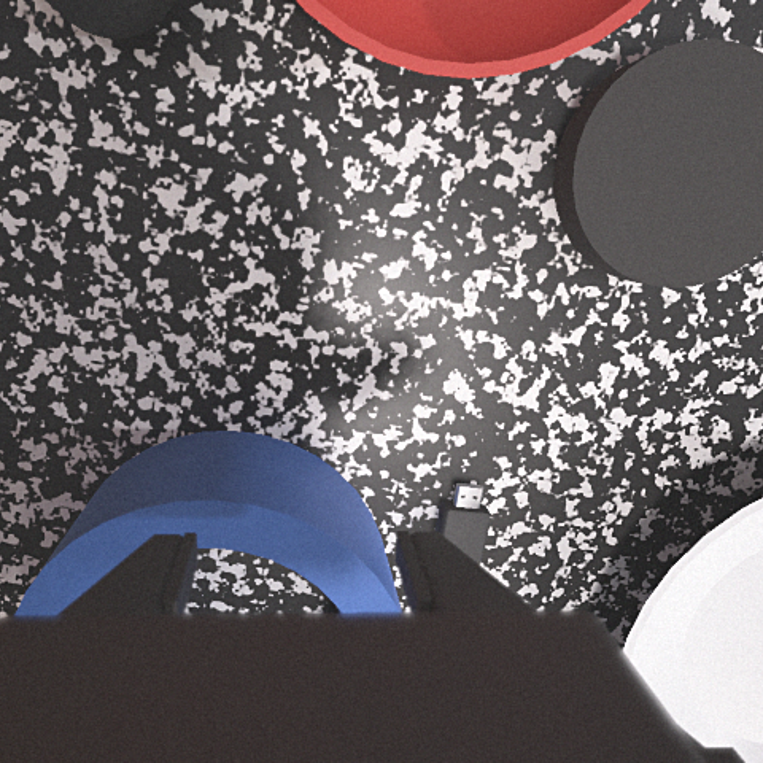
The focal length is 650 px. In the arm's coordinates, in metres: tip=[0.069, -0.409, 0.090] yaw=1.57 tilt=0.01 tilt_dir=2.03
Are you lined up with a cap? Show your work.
Cap: at (682, 164)
Spot straight below the gripper: (295, 436)
Error right in the image ≈ 0.097 m
Error up in the image ≈ 0.075 m
Image right, in the arm's axes = (cos(yaw), sin(yaw)) = (cos(1.57), sin(1.57)) = (0.001, 1.000)
Image up, in the arm's axes = (-sin(yaw), cos(yaw)) = (-1.000, 0.001)
Move = error right × image right + error up × image up = 0.097 × (0.001, 1.000) + 0.075 × (-1.000, 0.001) = (-0.075, 0.097) m
New position = tip + move = (0.069, -0.409) + (-0.075, 0.097) = (-0.006, -0.312) m
Length of the move = √((-0.075)² + 0.097²) = 0.123 m
Lined up (within 0.02 m)? 0.123 ≥ 0.02, so no
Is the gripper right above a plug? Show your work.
Plug: at (464, 520)
Spot straight below the gripper: (295, 436)
Error right in the image ≈ 0.050 m
Error up in the image ≈ -0.025 m
Image right, in the arm's axes = (cos(yaw), sin(yaw)) = (cos(1.57), sin(1.57)) = (0.001, 1.000)
Image up, in the arm's axes = (-sin(yaw), cos(yaw)) = (-1.000, 0.001)
Move = error right × image right + error up × image up = 0.050 × (0.001, 1.000) + (-0.025) × (-1.000, 0.001) = (0.025, 0.050) m
New position = tip + move = (0.069, -0.409) + (0.025, 0.050) = (0.094, -0.359) m
Length of the move = √(0.025² + 0.050²) = 0.056 m
Lined up (within 0.02 m)? 0.056 ≥ 0.02, so no
